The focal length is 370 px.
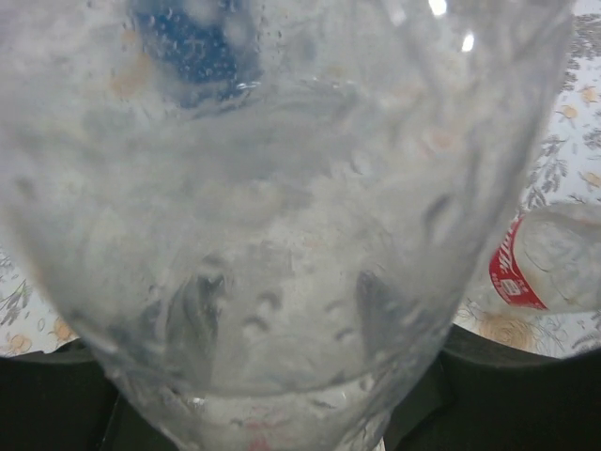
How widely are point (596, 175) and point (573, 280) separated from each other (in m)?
0.195

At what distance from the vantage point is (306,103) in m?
0.357

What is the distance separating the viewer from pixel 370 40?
1.239 feet

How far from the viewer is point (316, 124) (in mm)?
354

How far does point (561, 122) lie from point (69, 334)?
0.462 m

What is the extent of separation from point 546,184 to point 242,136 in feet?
0.895

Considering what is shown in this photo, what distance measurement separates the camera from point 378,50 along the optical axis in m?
0.379

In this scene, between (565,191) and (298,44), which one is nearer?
(565,191)

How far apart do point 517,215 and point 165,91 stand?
33.9 cm

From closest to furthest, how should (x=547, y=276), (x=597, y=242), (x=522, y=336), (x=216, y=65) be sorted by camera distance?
(x=597, y=242)
(x=547, y=276)
(x=522, y=336)
(x=216, y=65)

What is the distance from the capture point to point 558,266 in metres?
0.186

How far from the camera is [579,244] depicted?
0.173m

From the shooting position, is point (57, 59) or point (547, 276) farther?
point (57, 59)

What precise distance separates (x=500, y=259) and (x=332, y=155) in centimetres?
17.7

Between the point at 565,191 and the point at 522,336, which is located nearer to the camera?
the point at 522,336

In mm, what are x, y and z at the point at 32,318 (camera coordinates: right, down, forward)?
(-213, 73, 297)

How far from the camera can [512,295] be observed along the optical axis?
0.729 ft

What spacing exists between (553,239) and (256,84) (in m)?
0.282

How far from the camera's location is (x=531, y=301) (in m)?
0.209

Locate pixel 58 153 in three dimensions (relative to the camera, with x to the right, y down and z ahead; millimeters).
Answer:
(-231, -74, 360)

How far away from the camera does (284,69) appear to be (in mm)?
362

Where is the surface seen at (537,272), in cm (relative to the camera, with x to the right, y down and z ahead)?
(13.2, 2.4, 19.7)

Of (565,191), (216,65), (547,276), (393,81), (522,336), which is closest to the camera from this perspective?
(547,276)
